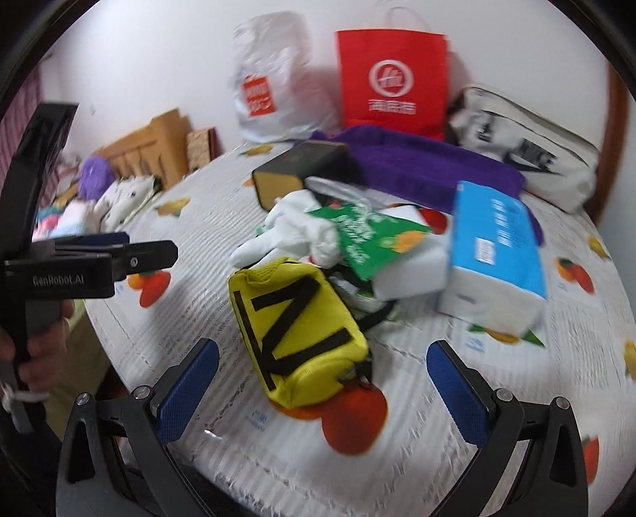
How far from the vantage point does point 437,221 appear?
27.8 centimetres

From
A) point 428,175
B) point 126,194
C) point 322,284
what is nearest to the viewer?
point 322,284

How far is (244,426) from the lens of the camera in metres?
0.137

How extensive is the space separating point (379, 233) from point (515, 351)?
156 mm

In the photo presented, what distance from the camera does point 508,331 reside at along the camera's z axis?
16.1 cm

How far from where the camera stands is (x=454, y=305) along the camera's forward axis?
0.582ft

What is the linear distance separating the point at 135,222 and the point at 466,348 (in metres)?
0.512

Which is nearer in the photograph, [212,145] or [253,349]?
[253,349]

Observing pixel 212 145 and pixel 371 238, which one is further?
pixel 212 145

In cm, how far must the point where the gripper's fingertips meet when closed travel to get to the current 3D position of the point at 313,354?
2.4

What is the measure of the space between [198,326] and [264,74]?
490mm

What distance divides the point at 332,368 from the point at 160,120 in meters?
1.050

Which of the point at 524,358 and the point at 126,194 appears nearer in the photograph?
the point at 524,358

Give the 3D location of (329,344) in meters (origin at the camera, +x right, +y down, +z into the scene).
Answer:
(0.004, 0.047, 0.150)

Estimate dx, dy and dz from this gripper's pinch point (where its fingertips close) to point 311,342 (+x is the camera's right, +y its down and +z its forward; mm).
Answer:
(-9, 10, 25)

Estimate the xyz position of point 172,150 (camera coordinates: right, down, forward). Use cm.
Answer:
(-61.0, -48.5, 76.3)

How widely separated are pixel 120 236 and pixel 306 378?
217mm

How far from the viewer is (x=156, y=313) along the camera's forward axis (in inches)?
8.21

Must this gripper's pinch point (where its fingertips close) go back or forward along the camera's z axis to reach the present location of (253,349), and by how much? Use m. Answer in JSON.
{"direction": "forward", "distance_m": 0.020}

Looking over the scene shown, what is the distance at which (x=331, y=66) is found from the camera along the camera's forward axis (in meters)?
0.474

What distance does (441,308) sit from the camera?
187mm

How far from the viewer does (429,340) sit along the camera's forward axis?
0.564ft

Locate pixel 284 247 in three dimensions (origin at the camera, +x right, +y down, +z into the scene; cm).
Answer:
(-3.4, -2.0, 21.2)

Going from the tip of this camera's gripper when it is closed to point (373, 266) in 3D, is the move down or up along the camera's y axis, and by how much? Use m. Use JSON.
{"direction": "up", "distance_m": 0.039}

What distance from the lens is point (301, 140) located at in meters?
0.511

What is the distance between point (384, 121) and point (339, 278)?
0.436m

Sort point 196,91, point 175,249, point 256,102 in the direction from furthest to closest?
1. point 196,91
2. point 256,102
3. point 175,249
